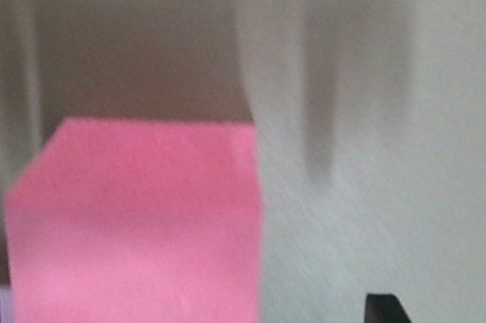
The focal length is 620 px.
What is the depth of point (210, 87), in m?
0.19
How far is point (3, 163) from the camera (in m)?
0.20
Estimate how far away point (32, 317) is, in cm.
13.5
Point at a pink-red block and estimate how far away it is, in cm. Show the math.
Position in the image: (135, 269)
Endpoints: (10, 270), (258, 277)
Apparent size = sqrt((258 - 10)^2 + (277 - 270)^2) = 248 px
True size ≈ 5.3 cm
Distance = focal length * true size / apparent size = 620 * 5.3 / 248 = 13.2 cm
